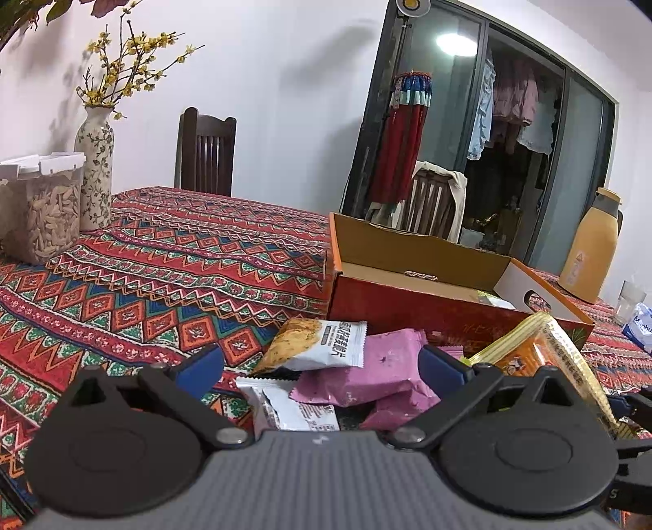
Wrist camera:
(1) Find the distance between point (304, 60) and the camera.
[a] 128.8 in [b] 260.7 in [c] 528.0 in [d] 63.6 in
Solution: d
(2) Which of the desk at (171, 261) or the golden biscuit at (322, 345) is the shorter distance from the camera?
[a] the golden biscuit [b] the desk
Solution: a
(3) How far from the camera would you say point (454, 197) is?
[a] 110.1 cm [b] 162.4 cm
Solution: b
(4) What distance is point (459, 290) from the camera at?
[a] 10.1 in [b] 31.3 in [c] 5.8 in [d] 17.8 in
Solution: d
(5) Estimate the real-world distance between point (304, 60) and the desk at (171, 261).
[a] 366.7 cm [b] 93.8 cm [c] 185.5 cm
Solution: c
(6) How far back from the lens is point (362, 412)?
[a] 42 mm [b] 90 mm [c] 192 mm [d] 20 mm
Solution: c
